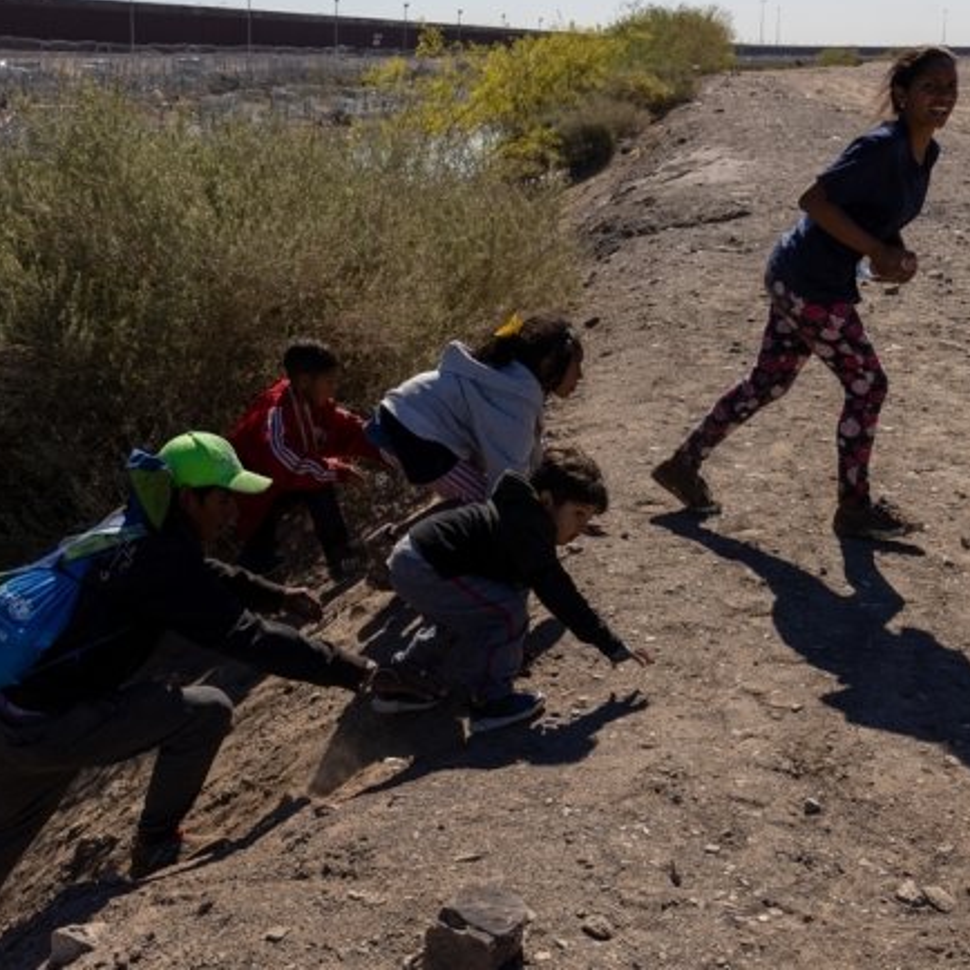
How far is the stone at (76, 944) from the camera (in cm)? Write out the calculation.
Edge pixels: (47, 959), (98, 934)
Real size ≈ 14.2 cm
Size in the image = √((98 − 47)² + (959 − 934)²) = 57 px
Focal length ≈ 1580 px
Depth = focal length × real size ÷ size in the image = 1580 × 14.2 ÷ 57 = 393.6 cm
